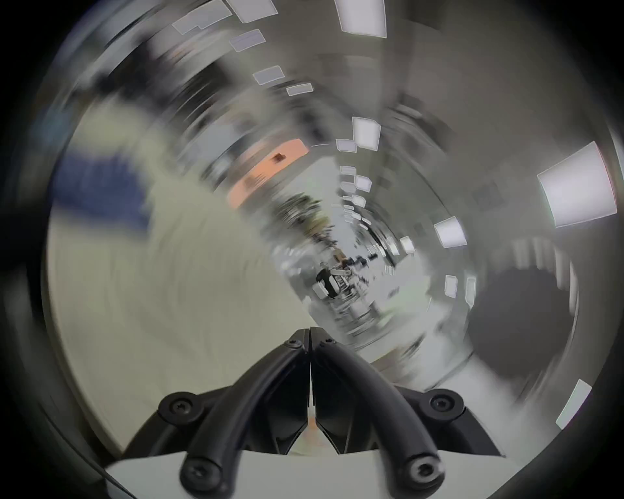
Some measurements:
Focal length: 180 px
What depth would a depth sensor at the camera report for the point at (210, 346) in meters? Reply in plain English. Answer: The estimated depth of the point at (210, 346) from the camera is 0.37m.
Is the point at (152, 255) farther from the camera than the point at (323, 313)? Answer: no
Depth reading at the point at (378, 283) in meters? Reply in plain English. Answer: The camera is separated from the point at (378, 283) by 6.15m.
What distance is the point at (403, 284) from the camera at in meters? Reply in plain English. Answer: From the lens, the point at (403, 284) is about 6.02m away.
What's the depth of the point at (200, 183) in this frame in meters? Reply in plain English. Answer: The camera sees the point at (200, 183) at a depth of 0.81m.
